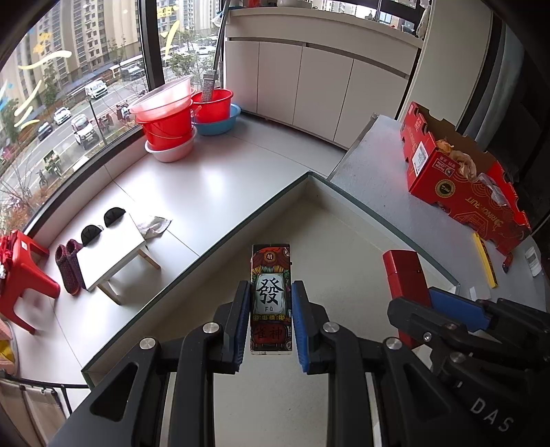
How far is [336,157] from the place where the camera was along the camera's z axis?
1168mm

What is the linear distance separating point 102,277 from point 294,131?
135.2cm

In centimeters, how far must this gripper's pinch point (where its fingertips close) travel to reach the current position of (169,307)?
8.3

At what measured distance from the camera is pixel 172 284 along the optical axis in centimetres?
13.9

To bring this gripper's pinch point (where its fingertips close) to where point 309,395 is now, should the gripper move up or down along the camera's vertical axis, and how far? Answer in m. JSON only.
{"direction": "down", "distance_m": 0.088}

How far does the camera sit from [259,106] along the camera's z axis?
1249mm

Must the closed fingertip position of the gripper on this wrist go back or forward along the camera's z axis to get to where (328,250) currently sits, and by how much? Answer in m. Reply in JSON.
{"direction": "forward", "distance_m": 0.069}

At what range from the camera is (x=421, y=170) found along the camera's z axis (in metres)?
0.232

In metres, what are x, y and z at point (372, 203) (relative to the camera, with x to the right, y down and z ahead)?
(0.131, -0.041, 0.247)

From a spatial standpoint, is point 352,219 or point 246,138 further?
point 246,138

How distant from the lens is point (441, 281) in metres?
0.165

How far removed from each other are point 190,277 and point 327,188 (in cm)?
15.3

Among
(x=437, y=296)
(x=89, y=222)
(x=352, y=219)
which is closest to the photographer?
(x=437, y=296)

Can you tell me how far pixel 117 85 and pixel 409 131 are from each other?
1418 mm

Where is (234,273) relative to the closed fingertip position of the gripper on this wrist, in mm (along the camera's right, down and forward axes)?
(-30, -2, 47)

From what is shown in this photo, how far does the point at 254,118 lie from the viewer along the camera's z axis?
1.390 m

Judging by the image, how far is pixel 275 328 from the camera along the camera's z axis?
0.110 meters

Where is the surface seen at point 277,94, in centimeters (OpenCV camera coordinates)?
(4.5, -87.8, 110.6)

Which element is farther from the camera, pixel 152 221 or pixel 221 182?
pixel 221 182

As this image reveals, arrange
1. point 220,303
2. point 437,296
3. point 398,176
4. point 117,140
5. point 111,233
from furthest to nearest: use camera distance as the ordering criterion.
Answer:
1. point 117,140
2. point 111,233
3. point 398,176
4. point 220,303
5. point 437,296

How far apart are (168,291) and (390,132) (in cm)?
49.5

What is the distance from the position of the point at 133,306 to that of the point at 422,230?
0.876 m

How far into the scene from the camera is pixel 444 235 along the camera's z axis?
0.747 ft

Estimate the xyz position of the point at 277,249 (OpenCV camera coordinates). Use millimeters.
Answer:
(4, 9, 130)

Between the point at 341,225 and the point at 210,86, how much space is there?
1306 millimetres

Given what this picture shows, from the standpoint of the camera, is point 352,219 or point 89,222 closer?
point 352,219

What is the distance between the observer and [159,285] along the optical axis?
0.706m
